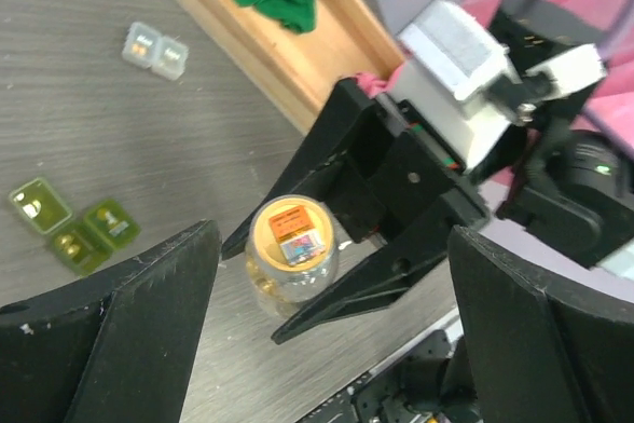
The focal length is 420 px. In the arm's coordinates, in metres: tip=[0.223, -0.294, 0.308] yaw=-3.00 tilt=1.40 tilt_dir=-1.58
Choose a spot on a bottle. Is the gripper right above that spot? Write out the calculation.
Bottle: pixel (292, 248)
Going straight down, the gripper lands at: (98, 319)
Error right in the image ≈ 0.015 m
Error up in the image ≈ 0.008 m
Image right, in the arm's axes = (cos(yaw), sin(yaw)) = (cos(-3.00), sin(-3.00)) = (-0.990, -0.141)
Image up, in the arm's axes = (-sin(yaw), cos(yaw)) = (0.141, -0.990)
Move = error right × image right + error up × image up = 0.015 × (-0.990, -0.141) + 0.008 × (0.141, -0.990) = (-0.014, -0.010) m
Target = tip + move = (0.223, -0.294) + (-0.014, -0.010) = (0.209, -0.304) m
Length of the move = √((-0.014)² + (-0.010)²) = 0.017 m
Lined up (within 0.02 m)? 0.017 < 0.02, so yes
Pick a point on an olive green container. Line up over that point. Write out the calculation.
Olive green container: pixel (71, 227)
Going straight down, the gripper lands at: (98, 319)
Error right in the image ≈ -0.041 m
Error up in the image ≈ 0.064 m
Image right, in the arm's axes = (cos(yaw), sin(yaw)) = (cos(-3.00), sin(-3.00)) = (-0.990, -0.141)
Image up, in the arm's axes = (-sin(yaw), cos(yaw)) = (0.141, -0.990)
Move = error right × image right + error up × image up = -0.041 × (-0.990, -0.141) + 0.064 × (0.141, -0.990) = (0.050, -0.058) m
Target = tip + move = (0.223, -0.294) + (0.050, -0.058) = (0.273, -0.352) m
Length of the move = √(0.050² + (-0.058)²) = 0.077 m
Lined up before the move (within 0.02 m)? 0.077 ≥ 0.02, so no
